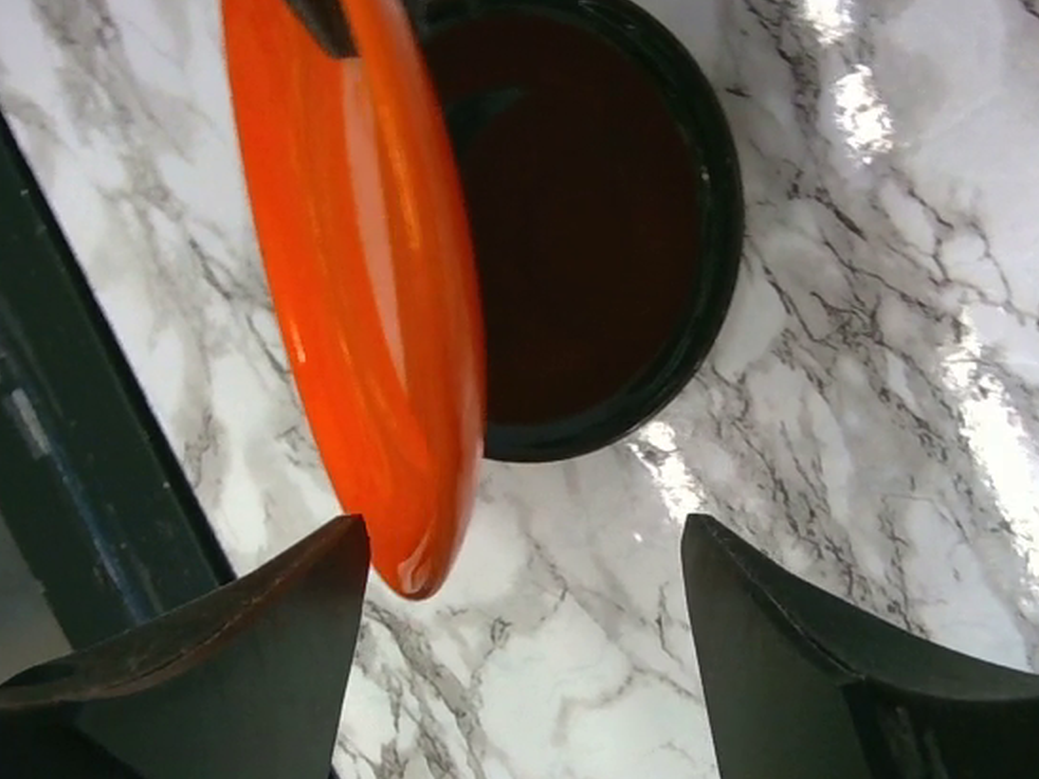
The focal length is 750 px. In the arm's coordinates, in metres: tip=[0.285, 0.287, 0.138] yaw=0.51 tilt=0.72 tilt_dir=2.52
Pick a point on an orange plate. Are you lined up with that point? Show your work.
Orange plate: pixel (355, 198)
Spot straight below the gripper: (636, 432)
Gap right in the image ~ -0.052 m
Gap up in the image ~ 0.068 m
Image right, in the arm's axes = (cos(yaw), sin(yaw)) = (cos(0.51), sin(0.51)) = (0.873, 0.488)
Image up, in the arm's axes = (-sin(yaw), cos(yaw)) = (-0.488, 0.873)
Move = gap right * image right + gap up * image up = -0.052 * (0.873, 0.488) + 0.068 * (-0.488, 0.873) = (-0.079, 0.034) m
Goal = tip + move = (0.285, 0.287) + (-0.079, 0.034) = (0.206, 0.321) m
Length of the move = sqrt((-0.079)**2 + 0.034**2) = 0.086 m
Lined up (within 0.02 m)? 0.086 >= 0.02, so no
